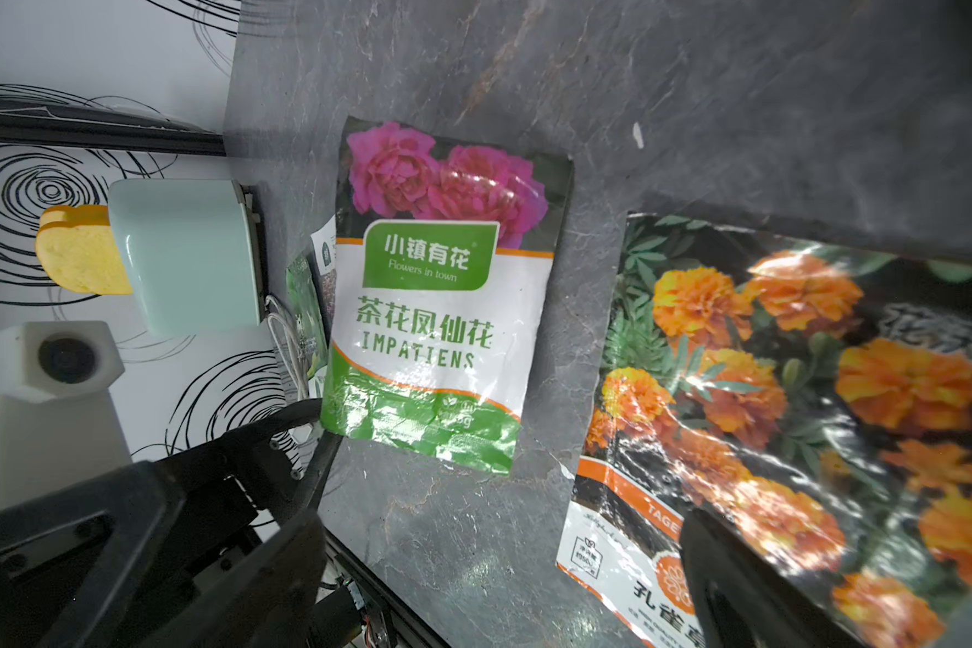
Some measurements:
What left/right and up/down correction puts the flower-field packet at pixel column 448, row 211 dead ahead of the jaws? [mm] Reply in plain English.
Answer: 27 mm to the left and 54 mm up should do it.
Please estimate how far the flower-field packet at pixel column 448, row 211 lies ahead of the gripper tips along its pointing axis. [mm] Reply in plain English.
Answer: 103 mm more.
